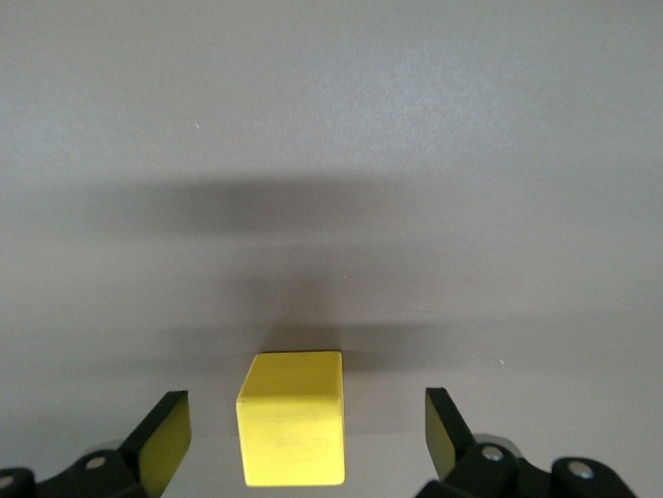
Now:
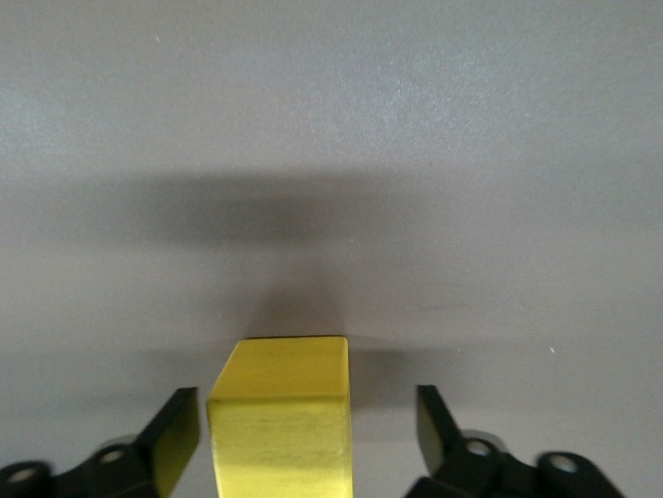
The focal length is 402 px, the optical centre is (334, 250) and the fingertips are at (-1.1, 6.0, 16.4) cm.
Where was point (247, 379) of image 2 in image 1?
[265, 384]
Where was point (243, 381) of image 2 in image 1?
[263, 385]
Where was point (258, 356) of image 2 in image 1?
[274, 366]
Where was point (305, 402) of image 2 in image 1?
[310, 401]
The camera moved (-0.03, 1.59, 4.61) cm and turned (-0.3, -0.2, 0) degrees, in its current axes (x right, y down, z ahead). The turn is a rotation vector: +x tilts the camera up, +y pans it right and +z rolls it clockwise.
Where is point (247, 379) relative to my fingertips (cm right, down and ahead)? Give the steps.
Same point in image 1: (265, 384)
Lens distortion: small
With the camera's turn undone = (265, 384) rotated by (0.3, 0.2, 0) degrees = (267, 382)
Shift in x = 267 − 247 = 20 px
Pixels from centre = 267 − 334 = -67 px
Depth = (focal length × move right − pixels from centre × move ahead) ÷ shift = (402 × (-0.03) − (-67) × 4.61) ÷ 20 = (-12.06 − (-308.87)) ÷ 20 = 296.81 ÷ 20 = 14.8 cm
Right of the camera = (x − centre x) × depth ÷ focal length = (247 − 334) × 14.8 ÷ 402 = -3.2 cm
Down from the camera = (y − centre y) × depth ÷ focal length = (379 − 250) × 14.8 ÷ 402 = 4.7 cm
From the fingertips = (right, down, depth) − fingertips = (-3.2, 4.7, 14.8) − (-1.1, 6.0, 16.4) = (-2.1, -1.3, -1.6) cm
Between the fingers? maybe
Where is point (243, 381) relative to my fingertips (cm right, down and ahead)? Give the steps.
Same point in image 1: (263, 385)
Lens distortion: small
With the camera's turn undone = (263, 385) rotated by (0.3, 0.2, 0) degrees = (265, 383)
Shift in x = 265 − 243 = 22 px
Pixels from centre = 265 − 334 = -69 px
Depth = (focal length × move right − pixels from centre × move ahead) ÷ shift = (402 × (-0.03) − (-69) × 4.61) ÷ 22 = (-12.06 − (-318.09)) ÷ 22 = 306.03 ÷ 22 = 13.9 cm
Right of the camera = (x − centre x) × depth ÷ focal length = (243 − 334) × 13.9 ÷ 402 = -3.1 cm
Down from the camera = (y − centre y) × depth ÷ focal length = (381 − 250) × 13.9 ÷ 402 = 4.5 cm
From the fingertips = (right, down, depth) − fingertips = (-3.1, 4.5, 13.9) − (-1.1, 6.0, 16.4) = (-2.0, -1.5, -2.5) cm
Between the fingers? maybe
